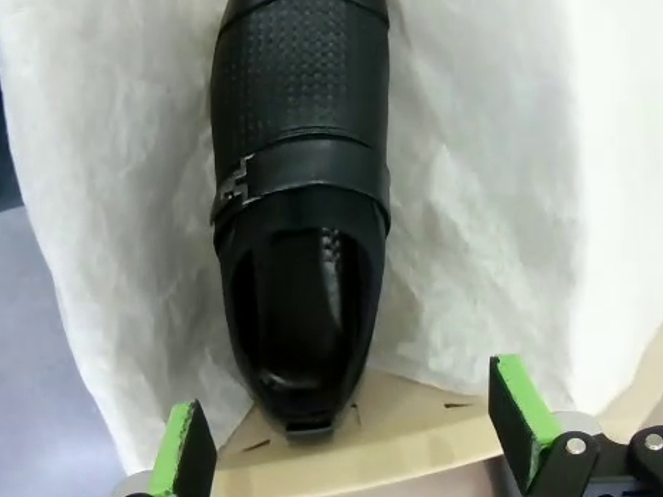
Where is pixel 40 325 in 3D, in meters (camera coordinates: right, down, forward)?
(-0.765, 0.206, 1.208)

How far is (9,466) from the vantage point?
1.334 meters

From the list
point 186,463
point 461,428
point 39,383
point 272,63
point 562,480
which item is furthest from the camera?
point 39,383

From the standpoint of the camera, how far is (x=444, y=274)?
0.246 meters

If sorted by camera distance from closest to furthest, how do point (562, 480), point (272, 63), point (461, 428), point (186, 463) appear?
point (562, 480)
point (186, 463)
point (272, 63)
point (461, 428)

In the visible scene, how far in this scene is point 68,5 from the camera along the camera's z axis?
161 mm

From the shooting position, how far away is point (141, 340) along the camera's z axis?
209 millimetres

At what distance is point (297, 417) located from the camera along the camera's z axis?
234 mm

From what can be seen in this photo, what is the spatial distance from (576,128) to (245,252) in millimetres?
142

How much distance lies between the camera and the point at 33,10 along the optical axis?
0.496 ft

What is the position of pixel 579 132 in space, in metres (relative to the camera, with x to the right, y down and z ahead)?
(0.098, -0.046, 0.186)

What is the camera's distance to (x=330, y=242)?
20.8 cm

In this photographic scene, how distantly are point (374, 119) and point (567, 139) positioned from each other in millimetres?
79

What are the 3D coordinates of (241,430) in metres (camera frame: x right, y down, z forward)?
(-0.048, 0.098, 0.263)

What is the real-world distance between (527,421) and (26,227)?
1305 millimetres

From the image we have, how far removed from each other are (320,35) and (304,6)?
0.014m

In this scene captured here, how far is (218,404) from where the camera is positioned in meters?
0.261

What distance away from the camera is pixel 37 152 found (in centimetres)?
16.4

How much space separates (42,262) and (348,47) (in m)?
1.216

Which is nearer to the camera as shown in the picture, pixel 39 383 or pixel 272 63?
pixel 272 63

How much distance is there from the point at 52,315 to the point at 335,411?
1.214 m

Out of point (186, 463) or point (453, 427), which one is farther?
point (453, 427)
